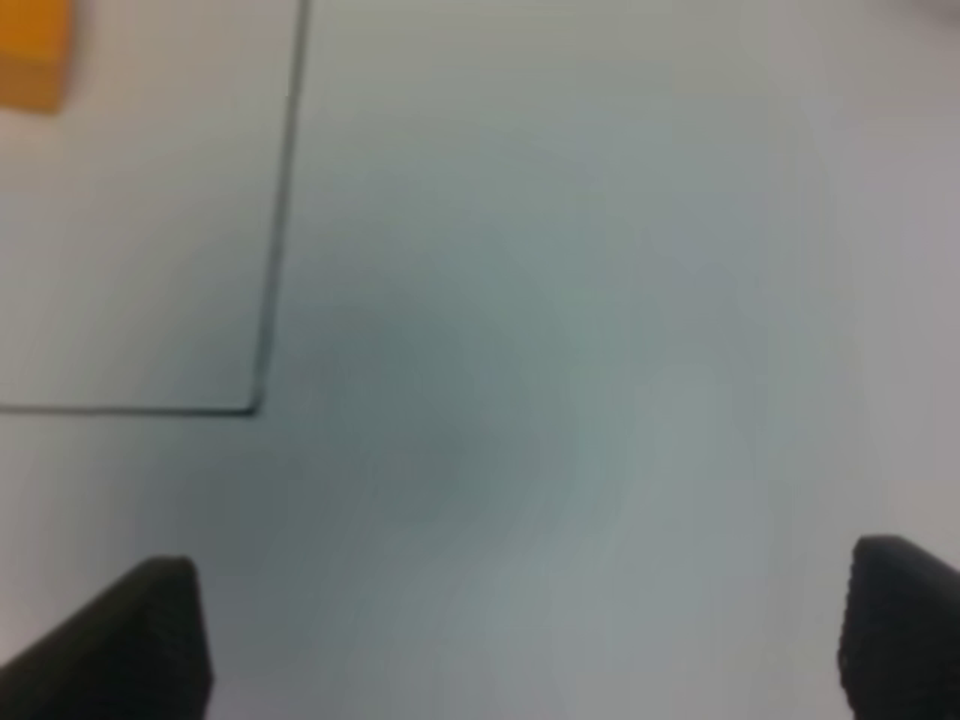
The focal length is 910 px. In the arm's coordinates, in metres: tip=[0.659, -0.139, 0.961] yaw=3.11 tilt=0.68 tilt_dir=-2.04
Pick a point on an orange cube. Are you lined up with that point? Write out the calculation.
Orange cube: at (30, 51)
Where the gripper would land if lowered vertically: (275, 571)
Offset right in the image ≈ -0.083 m
Offset up in the image ≈ 0.150 m
Image right, in the arm's axes = (cos(yaw), sin(yaw)) = (cos(3.11), sin(3.11)) = (-1.000, 0.032)
Image up, in the arm's axes = (-sin(yaw), cos(yaw)) = (-0.032, -1.000)
Move = offset right * image right + offset up * image up = -0.083 * (-1.000, 0.032) + 0.150 * (-0.032, -1.000) = (0.078, -0.153) m
New position = tip + move = (0.659, -0.139) + (0.078, -0.153) = (0.737, -0.292) m
Length of the move = sqrt(0.078^2 + (-0.153)^2) = 0.172 m
Lined up (within 0.02 m)? 0.172 >= 0.02, so no
